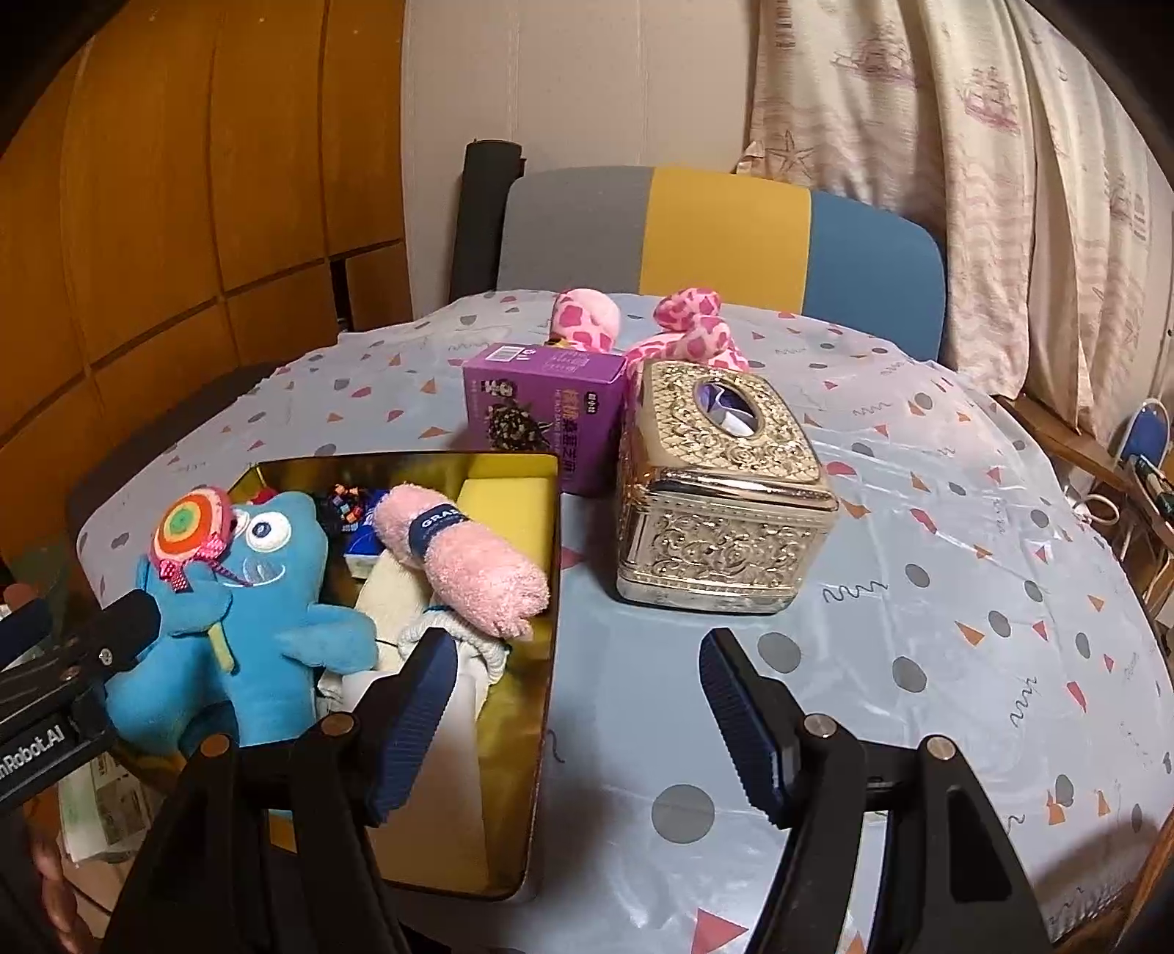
Operator: i wonder if the pink roll @ [475, 571] is wider than 80 millimetres
Robot: No.
Operator: ok so the pink spotted plush @ [585, 319] and the blue plush toy @ [279, 630], which one is further away from the camera in this shot
Robot: The pink spotted plush.
Operator: Please estimate how far the blue plush toy @ [279, 630] lies from the pink roll @ [475, 571]. Spell it out.
Robot: One hundred seven millimetres.
Operator: Find the depth of the ornate gold tissue box @ [727, 501]. Spell it out.
Robot: Two hundred eighteen millimetres.
